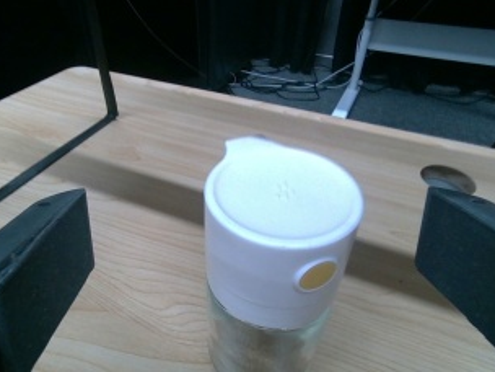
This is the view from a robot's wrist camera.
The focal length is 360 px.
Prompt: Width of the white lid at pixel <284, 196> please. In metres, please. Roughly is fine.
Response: approx. 0.05 metres

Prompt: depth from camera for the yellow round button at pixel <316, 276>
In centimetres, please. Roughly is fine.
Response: approx. 11 centimetres

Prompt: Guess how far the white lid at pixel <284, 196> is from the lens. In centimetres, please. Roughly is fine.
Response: approx. 12 centimetres

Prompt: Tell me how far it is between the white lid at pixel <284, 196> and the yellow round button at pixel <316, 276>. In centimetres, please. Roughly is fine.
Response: approx. 3 centimetres

